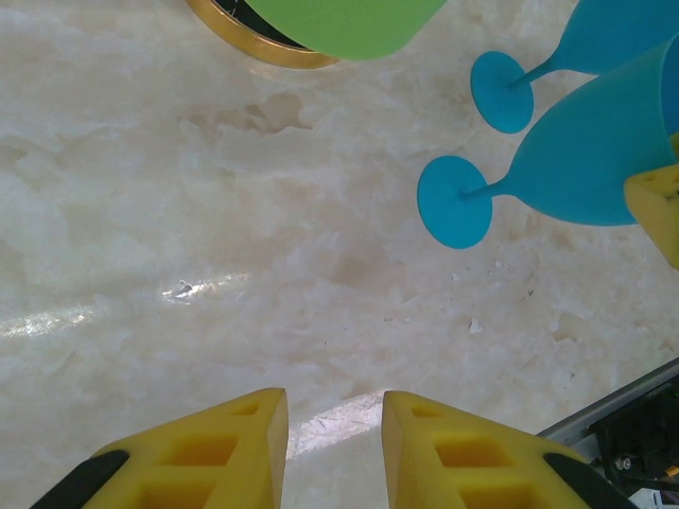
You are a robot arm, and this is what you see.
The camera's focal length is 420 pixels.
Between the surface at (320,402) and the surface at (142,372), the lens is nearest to the surface at (142,372).
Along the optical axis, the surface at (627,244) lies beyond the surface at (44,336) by 21.6 centimeters.
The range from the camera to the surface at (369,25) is 12.2 centimeters.
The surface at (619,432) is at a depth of 37.5 centimeters.
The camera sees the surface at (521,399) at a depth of 33.9 centimeters.
